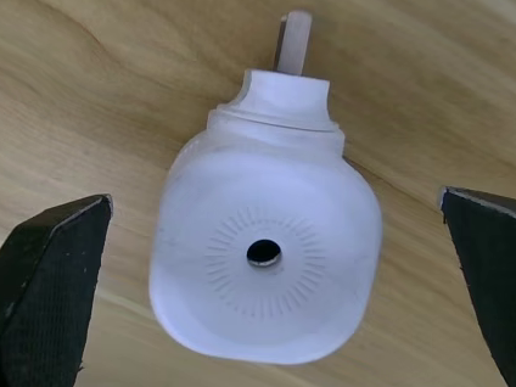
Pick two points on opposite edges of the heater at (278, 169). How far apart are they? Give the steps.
Real size ≈ 8.8 cm
Opposite edges: (249, 360), (303, 12)
Size in the image = √((303 − 249)² + (360 − 12)²) = 352 px
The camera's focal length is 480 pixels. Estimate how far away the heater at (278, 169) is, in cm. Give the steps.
Depth = focal length × real size ÷ size in the image = 480 × 8.8 ÷ 352 = 12.0 cm
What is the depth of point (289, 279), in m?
0.11
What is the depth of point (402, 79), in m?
0.14
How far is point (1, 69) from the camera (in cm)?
13.5
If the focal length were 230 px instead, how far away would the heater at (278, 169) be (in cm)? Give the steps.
Depth = focal length × real size ÷ size in the image = 230 × 8.8 ÷ 352 = 5.8 cm
